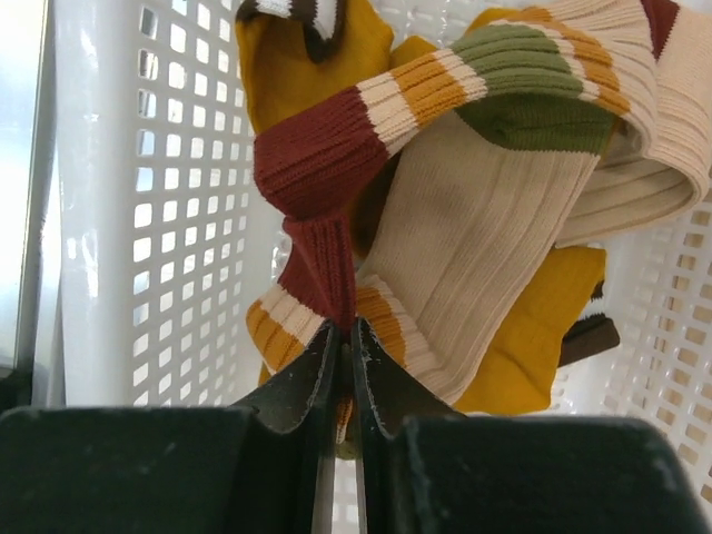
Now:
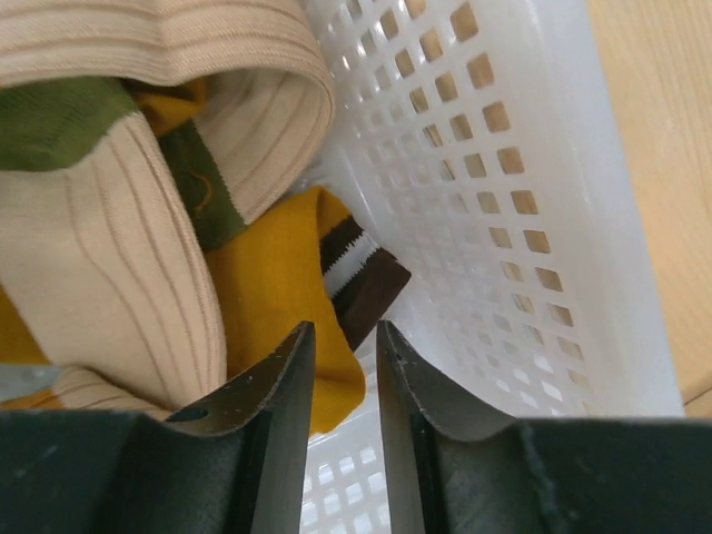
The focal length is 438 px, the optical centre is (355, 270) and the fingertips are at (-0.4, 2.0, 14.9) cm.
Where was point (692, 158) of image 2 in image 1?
out of view
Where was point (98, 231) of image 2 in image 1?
[503, 203]
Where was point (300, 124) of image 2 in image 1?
[636, 209]
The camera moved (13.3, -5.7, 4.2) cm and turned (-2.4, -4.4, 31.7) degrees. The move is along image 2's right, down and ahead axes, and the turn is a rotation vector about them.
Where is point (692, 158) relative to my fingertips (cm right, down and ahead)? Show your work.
Same point in image 1: out of view, so can't triangulate
Estimated depth: about 19.8 cm
Right of the camera: about 15.5 cm
Down from the camera: about -5.2 cm
Offset = (right, down, depth) - fingertips = (15.5, -5.2, 19.8) - (-0.4, 2.0, 14.9) = (15.9, -7.2, 4.9) cm
Between the fingers? no
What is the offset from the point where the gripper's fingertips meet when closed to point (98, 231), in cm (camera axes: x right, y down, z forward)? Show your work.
Same point in image 1: (503, 203)
Lens distortion: small
Corrected for the turn = (503, 203) rotated by (2.4, 4.4, -31.7) degrees = (476, 103)
Disparity in x = 476 - 98 = 378 px
Pixels from centre = 476 - 355 = 121 px
Depth = (focal length * move right - pixels from centre * move ahead) / disparity = (438 * 13.3 - 121 * 4.2) / 378 = (5825.4 - 508.2) / 378 = 5317.2 / 378 = 14.1 cm
Right of the camera = (x - centre x) * depth / focal length = (98 - 355) * 14.1 / 438 = -8.3 cm
Down from the camera = (y - centre y) * depth / focal length = (231 - 270) * 14.1 / 438 = -1.3 cm
Offset = (right, down, depth) - fingertips = (-8.3, -1.3, 14.1) - (-0.4, 2.0, 14.9) = (-7.9, -3.3, -0.8) cm
Between the fingers? no
